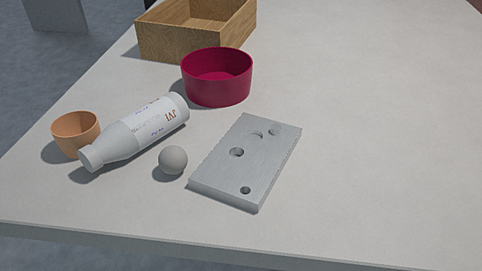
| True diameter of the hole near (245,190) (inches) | 0.5 |
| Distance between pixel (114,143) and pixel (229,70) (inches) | 10.0 |
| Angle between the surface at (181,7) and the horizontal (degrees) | 90 |
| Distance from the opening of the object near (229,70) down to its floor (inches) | 1.7 |
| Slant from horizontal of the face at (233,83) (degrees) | 87 |
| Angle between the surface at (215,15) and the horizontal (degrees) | 90 |
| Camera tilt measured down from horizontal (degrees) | 39 |
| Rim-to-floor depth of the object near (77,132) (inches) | 1.4 |
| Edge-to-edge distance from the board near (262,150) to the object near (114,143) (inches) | 2.3 |
